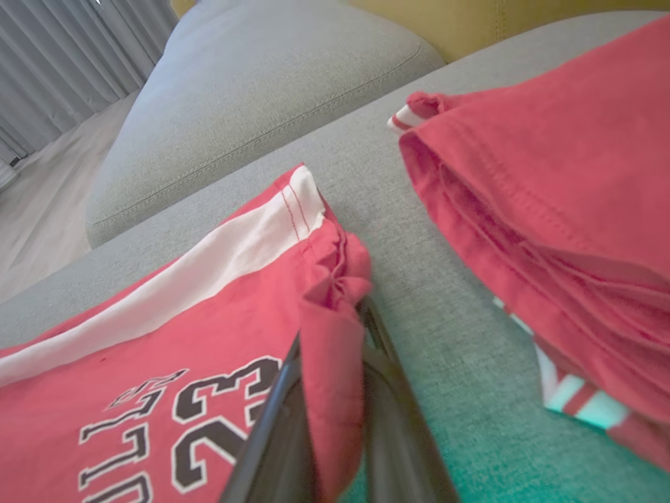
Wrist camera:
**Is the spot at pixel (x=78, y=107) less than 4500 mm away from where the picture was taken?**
Yes.

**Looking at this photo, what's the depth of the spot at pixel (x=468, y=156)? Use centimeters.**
11.4 cm.

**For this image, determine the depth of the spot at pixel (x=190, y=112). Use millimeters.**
515 mm.

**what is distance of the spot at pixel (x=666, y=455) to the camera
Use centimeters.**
7.0 cm.

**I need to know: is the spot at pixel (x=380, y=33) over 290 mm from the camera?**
Yes.

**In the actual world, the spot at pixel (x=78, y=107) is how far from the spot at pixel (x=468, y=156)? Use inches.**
155.6 in.

